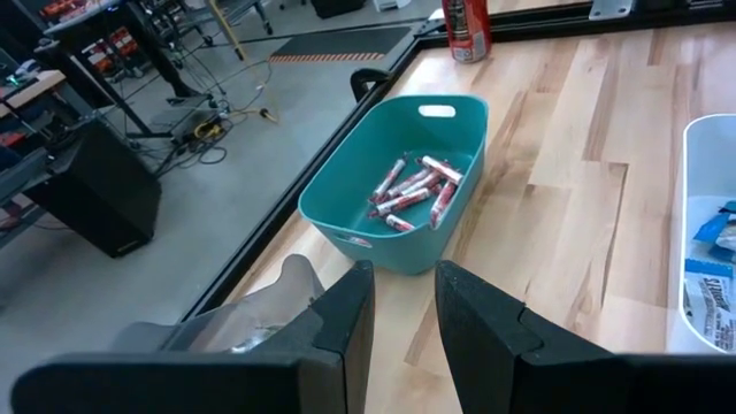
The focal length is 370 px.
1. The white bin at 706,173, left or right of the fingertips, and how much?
Right: 260 millimeters
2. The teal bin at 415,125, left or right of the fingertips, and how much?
Right: 44 millimeters
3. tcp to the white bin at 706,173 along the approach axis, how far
~194 millimeters
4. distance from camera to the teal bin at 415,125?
~462 millimeters
